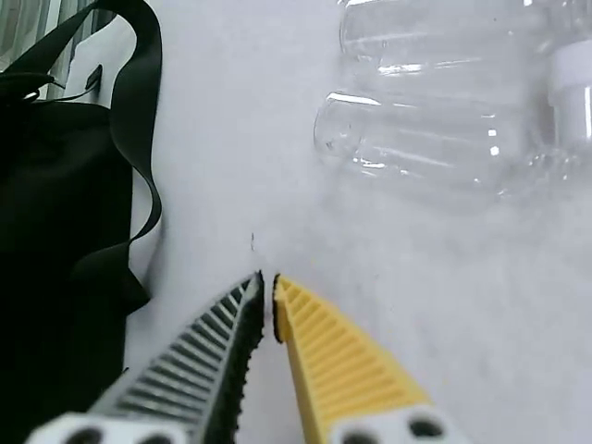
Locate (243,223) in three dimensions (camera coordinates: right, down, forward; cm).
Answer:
(-3.5, 0.0, 27.9)

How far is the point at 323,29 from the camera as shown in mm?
280

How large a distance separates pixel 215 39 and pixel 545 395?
347mm

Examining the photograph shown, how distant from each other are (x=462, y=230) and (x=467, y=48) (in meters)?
0.09

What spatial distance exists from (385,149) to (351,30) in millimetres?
92

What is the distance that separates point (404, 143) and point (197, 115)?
0.645 feet

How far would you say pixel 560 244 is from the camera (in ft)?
0.54

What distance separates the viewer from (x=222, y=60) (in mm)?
348

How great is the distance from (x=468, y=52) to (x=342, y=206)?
0.328 feet

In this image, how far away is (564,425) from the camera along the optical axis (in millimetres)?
148

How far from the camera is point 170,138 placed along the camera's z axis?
366 millimetres

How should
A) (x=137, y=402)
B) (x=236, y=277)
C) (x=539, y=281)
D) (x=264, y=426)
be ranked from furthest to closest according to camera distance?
(x=236, y=277), (x=264, y=426), (x=539, y=281), (x=137, y=402)

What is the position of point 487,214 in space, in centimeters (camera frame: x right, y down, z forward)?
(8.4, -0.4, 18.4)

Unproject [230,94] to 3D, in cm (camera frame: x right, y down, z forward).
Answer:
(-5.1, -10.0, 32.7)

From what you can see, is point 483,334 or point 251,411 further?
point 251,411

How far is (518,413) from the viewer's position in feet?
0.52

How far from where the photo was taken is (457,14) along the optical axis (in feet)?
0.72

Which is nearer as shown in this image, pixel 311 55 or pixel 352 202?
pixel 352 202

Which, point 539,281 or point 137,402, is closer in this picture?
point 137,402

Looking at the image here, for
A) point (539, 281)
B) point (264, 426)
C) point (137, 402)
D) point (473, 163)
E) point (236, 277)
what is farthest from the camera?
point (236, 277)

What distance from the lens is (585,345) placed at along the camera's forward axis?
0.495 feet

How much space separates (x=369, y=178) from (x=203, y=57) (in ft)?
0.73

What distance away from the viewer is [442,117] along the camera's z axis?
20.9cm
